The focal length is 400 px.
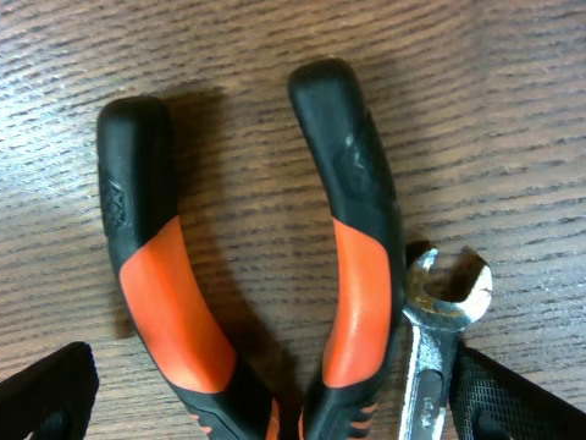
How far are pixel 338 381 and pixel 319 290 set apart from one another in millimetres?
21

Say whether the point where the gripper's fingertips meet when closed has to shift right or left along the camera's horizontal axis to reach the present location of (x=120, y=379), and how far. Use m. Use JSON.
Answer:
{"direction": "left", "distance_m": 0.042}

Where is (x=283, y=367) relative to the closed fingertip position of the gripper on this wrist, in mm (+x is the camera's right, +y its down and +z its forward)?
(3, 3, 8)

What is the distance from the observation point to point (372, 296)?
7.7 cm

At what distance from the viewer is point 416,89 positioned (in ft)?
0.26

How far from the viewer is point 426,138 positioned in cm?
8.2

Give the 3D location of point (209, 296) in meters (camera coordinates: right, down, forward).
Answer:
(-0.021, 0.019, 0.096)

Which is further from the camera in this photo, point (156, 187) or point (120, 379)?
point (120, 379)

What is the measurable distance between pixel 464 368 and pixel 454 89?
0.06 metres

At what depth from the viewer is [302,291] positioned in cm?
9.5

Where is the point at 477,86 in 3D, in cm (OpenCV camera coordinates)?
(3.6, -2.6, 7.8)

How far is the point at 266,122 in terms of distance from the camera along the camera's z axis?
0.269 ft

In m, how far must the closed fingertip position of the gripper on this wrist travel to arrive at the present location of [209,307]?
0.02

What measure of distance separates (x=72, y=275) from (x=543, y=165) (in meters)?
0.11

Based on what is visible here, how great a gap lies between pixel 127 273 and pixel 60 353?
0.03 meters

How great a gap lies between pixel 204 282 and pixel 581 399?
9.7 cm

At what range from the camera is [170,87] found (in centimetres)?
8.0

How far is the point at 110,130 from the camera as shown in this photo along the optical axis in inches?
2.71

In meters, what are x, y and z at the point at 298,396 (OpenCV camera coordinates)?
(0.001, 0.047, 0.105)

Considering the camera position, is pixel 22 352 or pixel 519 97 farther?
pixel 22 352

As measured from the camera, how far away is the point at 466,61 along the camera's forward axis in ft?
0.25

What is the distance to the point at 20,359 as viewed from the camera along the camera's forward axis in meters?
0.11

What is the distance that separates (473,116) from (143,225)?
0.223ft
